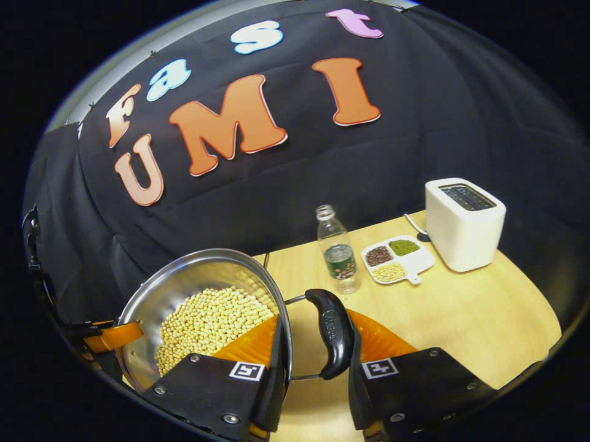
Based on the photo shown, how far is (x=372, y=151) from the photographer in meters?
0.523

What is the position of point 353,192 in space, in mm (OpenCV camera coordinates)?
(181, -103, 587)

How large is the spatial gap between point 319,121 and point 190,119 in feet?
1.294

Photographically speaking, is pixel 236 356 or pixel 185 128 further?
pixel 185 128

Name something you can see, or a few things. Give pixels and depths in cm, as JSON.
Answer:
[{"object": "pot handle", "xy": [332, 331], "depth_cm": 9.5}]

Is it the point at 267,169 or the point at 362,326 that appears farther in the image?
the point at 267,169

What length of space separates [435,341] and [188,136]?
2.633 ft

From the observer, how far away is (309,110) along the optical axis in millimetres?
466

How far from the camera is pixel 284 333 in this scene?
0.105 m

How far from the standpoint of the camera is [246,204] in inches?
23.70

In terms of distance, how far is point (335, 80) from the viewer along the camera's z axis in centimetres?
41.0

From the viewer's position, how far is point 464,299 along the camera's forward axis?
0.219 m

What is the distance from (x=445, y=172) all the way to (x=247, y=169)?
25.99 inches

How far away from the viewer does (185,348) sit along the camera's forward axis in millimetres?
156

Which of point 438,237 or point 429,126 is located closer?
point 438,237

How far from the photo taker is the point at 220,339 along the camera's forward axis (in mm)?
163

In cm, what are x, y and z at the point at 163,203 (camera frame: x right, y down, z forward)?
(-48.1, -7.5, 58.7)

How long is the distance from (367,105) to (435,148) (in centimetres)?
27.5
